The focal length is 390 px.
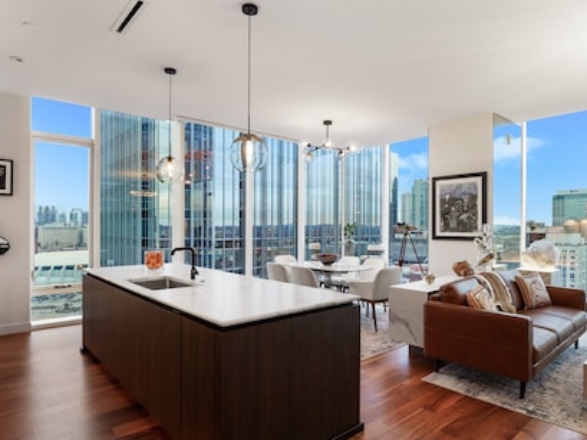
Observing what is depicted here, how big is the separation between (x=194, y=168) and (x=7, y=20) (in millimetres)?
3161

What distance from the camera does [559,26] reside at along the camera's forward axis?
3045 mm

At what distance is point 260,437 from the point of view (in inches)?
79.2

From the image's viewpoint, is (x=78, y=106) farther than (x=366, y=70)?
Yes

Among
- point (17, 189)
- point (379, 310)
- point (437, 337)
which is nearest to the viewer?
point (437, 337)

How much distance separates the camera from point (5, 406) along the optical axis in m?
2.90

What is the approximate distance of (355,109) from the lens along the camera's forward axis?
534 centimetres

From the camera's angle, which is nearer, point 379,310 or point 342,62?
point 342,62

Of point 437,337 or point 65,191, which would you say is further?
point 65,191

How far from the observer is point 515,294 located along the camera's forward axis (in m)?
4.10

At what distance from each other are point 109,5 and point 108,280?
2.07 m

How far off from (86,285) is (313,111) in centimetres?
351

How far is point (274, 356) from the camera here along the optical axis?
2070mm

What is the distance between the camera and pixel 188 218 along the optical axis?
19.8ft

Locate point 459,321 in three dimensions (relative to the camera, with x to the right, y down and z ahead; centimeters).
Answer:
(143, 88, 331)

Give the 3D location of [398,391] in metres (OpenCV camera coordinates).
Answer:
(0.86, 1.41, 3.14)

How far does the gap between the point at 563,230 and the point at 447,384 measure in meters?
3.63

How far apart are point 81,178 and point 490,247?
18.1 feet

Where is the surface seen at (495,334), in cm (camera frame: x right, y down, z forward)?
(162, 92, 307)

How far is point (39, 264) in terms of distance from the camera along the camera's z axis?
5305 mm

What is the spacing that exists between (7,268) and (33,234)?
57cm

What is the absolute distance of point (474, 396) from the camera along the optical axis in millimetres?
3042

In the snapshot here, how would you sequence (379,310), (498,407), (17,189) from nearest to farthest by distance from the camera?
(498,407) < (17,189) < (379,310)
